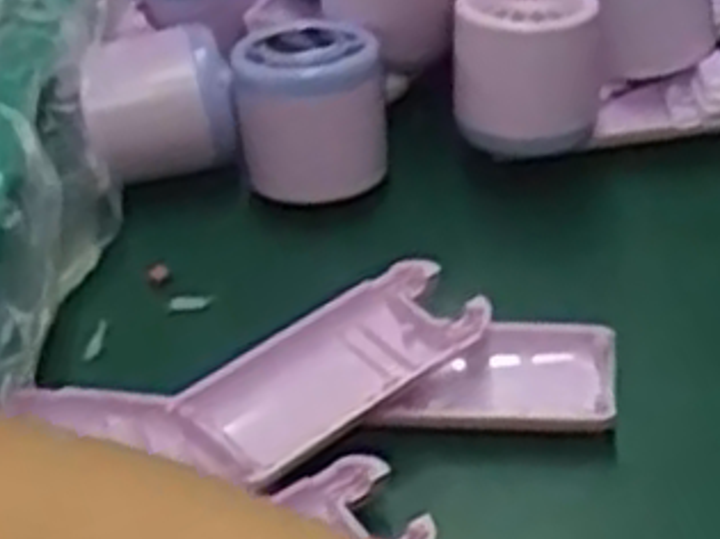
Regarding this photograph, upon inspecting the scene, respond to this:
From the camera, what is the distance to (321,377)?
0.487 meters

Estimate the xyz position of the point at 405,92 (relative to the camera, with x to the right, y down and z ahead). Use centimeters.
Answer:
(1.9, -7.3, 61.6)

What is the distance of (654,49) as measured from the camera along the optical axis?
59.3cm

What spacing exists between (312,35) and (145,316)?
12.6 centimetres

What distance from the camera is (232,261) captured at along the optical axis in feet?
1.843

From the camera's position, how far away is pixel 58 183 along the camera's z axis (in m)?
0.529

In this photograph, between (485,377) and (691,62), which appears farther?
(691,62)

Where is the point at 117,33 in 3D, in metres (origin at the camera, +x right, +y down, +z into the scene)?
(-0.092, -0.091, 0.586)

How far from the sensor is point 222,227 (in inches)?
22.74

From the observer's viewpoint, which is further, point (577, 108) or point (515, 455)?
point (577, 108)

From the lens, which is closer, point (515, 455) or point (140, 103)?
point (515, 455)

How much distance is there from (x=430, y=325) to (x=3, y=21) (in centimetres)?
19.5

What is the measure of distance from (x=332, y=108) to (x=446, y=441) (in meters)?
0.140

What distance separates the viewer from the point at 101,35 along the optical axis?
581 millimetres

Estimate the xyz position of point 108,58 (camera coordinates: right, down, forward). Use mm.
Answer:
(-94, -80, 582)

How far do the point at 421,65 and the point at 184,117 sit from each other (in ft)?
0.312

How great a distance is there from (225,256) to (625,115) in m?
0.169

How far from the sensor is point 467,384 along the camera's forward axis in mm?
515

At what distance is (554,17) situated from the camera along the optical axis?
1.805 feet

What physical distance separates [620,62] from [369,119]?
0.111 metres

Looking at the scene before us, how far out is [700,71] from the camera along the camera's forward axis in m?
0.596
